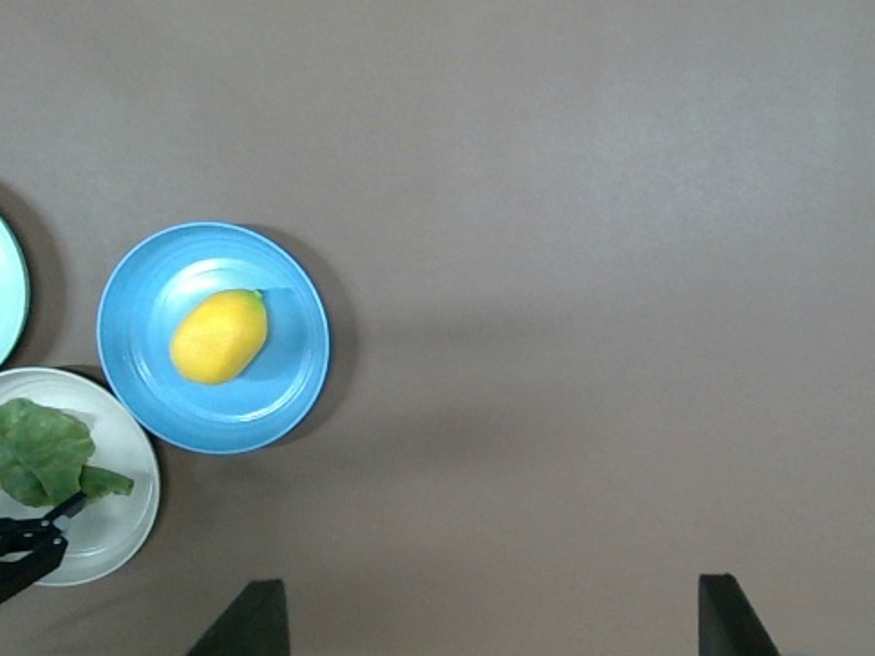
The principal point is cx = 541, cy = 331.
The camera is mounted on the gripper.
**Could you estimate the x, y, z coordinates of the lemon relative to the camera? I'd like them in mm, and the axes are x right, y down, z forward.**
[-246, 4, 535]

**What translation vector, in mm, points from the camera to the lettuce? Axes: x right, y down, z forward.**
[-431, 109, 591]

